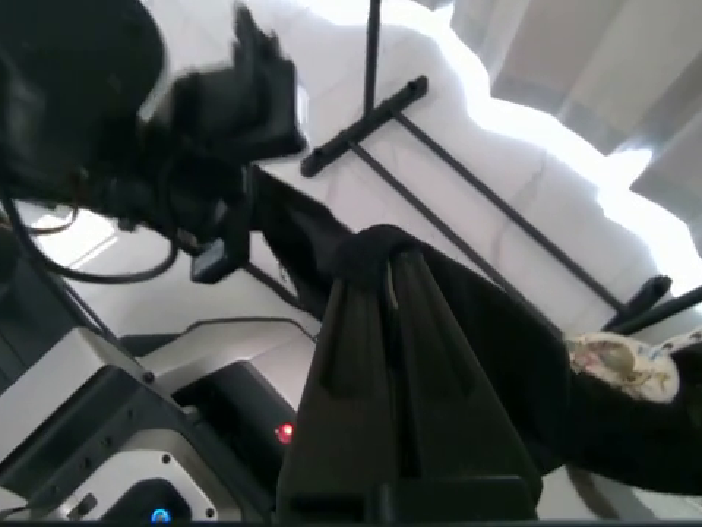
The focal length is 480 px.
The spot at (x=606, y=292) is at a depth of 102.6 cm.
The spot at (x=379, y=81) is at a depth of 122.3 cm.
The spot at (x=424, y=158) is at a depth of 115.0 cm.
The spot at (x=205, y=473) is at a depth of 41.2 cm.
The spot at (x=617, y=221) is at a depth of 108.0 cm.
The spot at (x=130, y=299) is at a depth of 98.7 cm.
